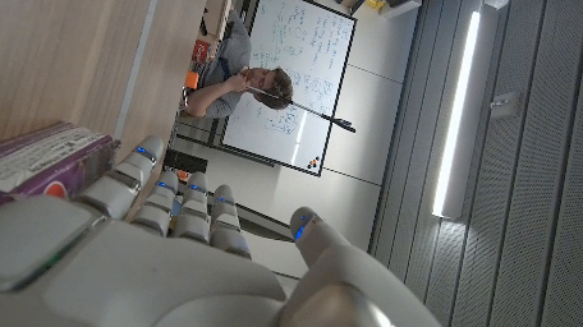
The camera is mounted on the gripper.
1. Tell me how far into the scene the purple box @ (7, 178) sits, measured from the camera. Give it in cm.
9.1 cm
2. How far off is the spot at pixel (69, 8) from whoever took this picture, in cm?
14.0 cm
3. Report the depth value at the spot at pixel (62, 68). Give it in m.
0.144 m
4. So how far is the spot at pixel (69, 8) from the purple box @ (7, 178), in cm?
9.7 cm
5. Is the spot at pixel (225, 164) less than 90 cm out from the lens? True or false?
false
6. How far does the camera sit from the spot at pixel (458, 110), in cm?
190.4 cm
